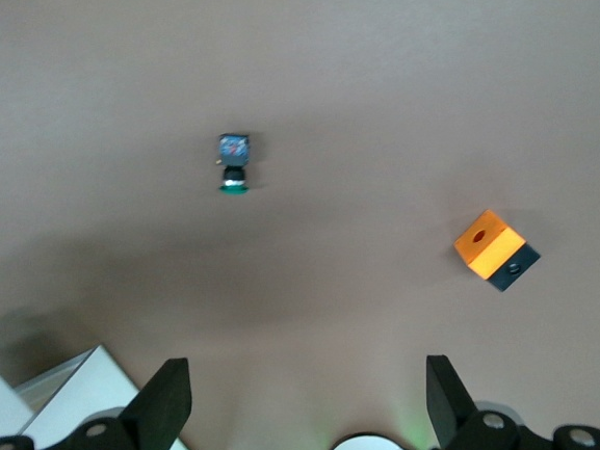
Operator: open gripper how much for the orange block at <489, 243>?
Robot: 7.2 cm
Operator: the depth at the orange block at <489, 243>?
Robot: 52.3 cm
